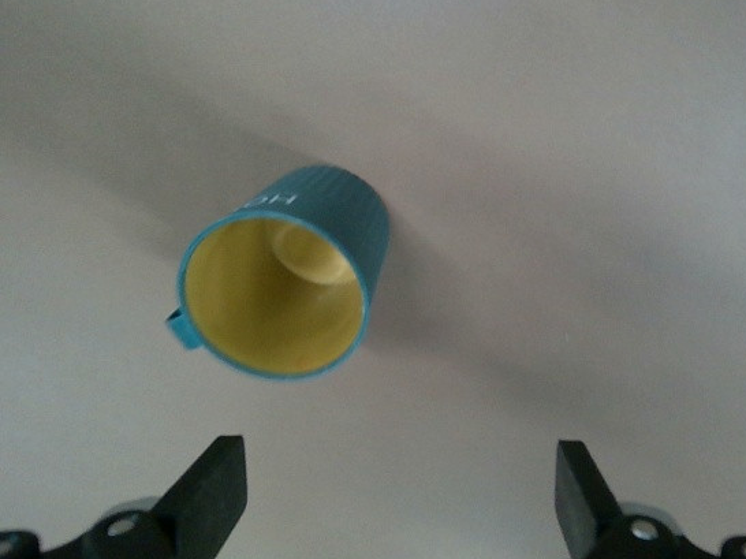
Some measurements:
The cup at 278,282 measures 0.078 m across.
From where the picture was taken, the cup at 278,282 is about 0.298 m away.
